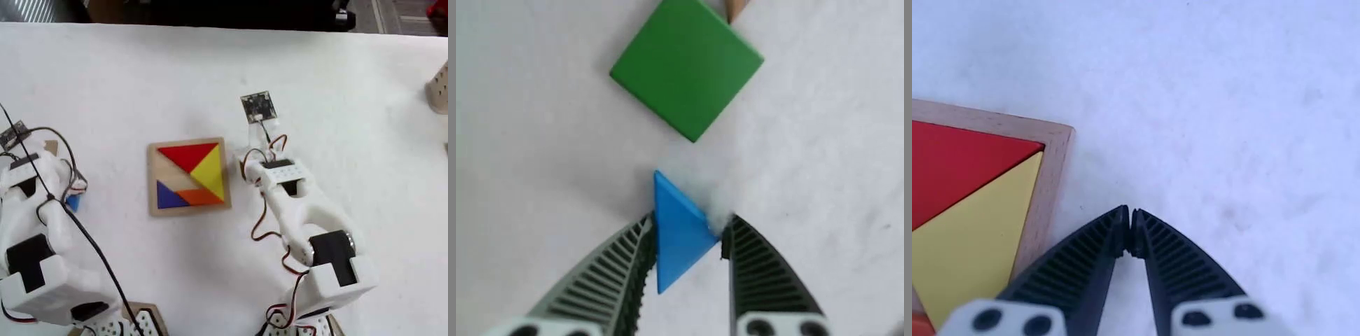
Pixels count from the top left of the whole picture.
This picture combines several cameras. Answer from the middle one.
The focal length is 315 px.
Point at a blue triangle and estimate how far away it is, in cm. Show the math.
Pixel: (679, 242)
Opposite edges: (656, 232), (710, 230)
Size in the image = √((710 - 656)² + (232 - 230)²) = 54 px
True size ≈ 2.0 cm
Distance = focal length × true size / size in the image = 315 × 2.0 / 54 = 11.7 cm
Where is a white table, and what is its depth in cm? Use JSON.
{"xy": [533, 140], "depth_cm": 11.0}
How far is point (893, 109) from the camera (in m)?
0.113
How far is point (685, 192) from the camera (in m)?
0.118
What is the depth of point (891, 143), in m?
0.116
